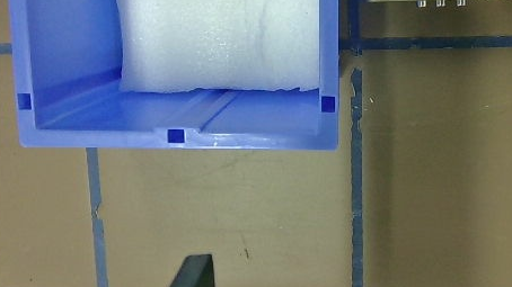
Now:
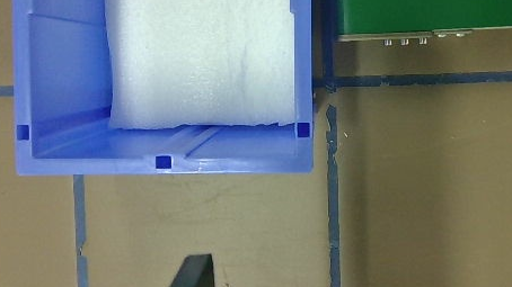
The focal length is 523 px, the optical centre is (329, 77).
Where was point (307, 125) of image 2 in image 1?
[332, 99]
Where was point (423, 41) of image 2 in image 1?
[461, 2]
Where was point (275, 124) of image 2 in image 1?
[297, 89]
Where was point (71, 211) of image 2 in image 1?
[85, 173]
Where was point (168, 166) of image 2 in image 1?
[181, 140]
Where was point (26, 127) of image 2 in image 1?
[27, 96]
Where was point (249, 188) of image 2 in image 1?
[268, 154]
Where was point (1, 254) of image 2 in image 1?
[16, 215]
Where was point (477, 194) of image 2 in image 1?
[511, 165]
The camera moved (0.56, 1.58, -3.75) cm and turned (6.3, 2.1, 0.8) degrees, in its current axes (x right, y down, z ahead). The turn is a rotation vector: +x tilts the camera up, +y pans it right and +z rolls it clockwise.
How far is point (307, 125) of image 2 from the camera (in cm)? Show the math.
Match in image 1: (332, 99)
Lens distortion: small
Corrected for the turn = (332, 99) rotated by (-6.3, -2.1, -0.8) degrees = (313, 157)
Disparity in y = 157 - 125 = 32 px
Pixels from centre = 157 - 77 = 80 px
Depth = (focal length * move down - pixels from centre * move ahead) / disparity = (523 * 1.58 - 80 * (-3.75)) / 32 = (826.34 - (-300)) / 32 = 1126.34 / 32 = 35.2 cm
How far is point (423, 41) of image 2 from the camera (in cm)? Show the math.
Match in image 1: (461, 2)
Lens distortion: small
Corrected for the turn = (461, 2) rotated by (-6.3, -2.1, -0.8) degrees = (439, 59)
Disparity in y = 59 - 41 = 18 px
Pixels from centre = 59 - 77 = -18 px
Depth = (focal length * move down - pixels from centre * move ahead) / disparity = (523 * 1.58 - (-18) * (-3.75)) / 18 = (826.34 - 67.5) / 18 = 758.84 / 18 = 42.2 cm
